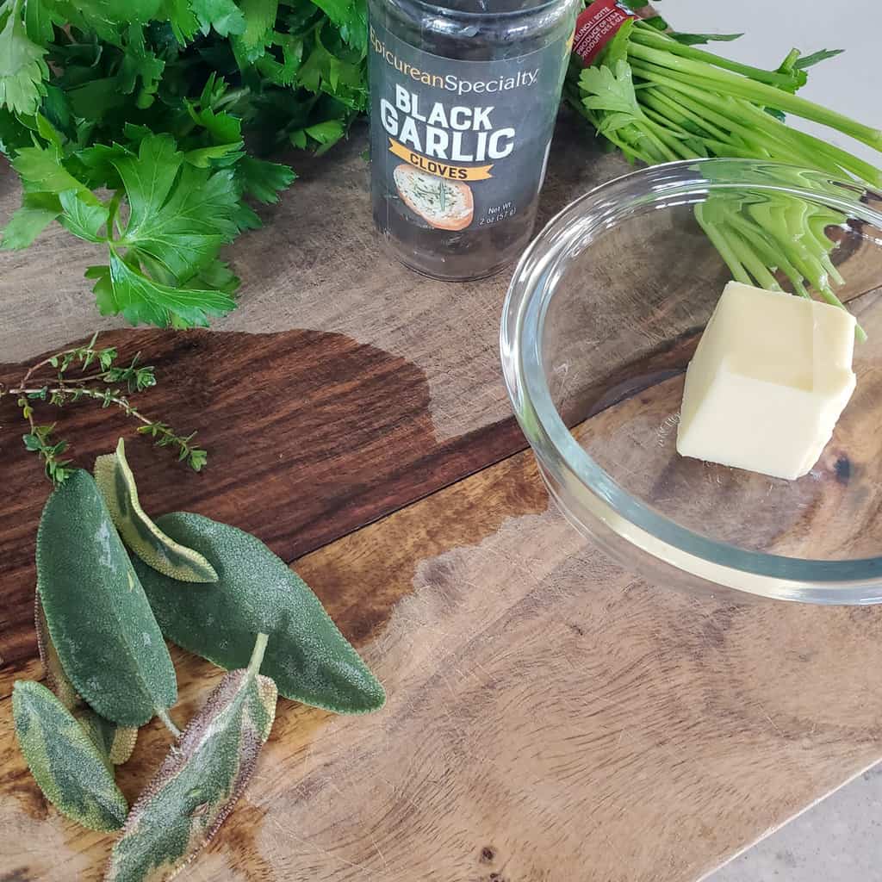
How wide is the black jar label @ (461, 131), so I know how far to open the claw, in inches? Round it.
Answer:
approximately 2 inches
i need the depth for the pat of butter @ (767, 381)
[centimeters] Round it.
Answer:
approximately 38 centimeters
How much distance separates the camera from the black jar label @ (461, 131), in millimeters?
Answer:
approximately 387 millimeters
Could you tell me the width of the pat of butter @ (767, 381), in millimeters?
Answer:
approximately 41 millimeters
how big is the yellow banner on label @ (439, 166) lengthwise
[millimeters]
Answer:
approximately 29 millimeters
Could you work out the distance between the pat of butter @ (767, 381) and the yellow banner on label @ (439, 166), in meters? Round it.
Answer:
approximately 0.10 meters
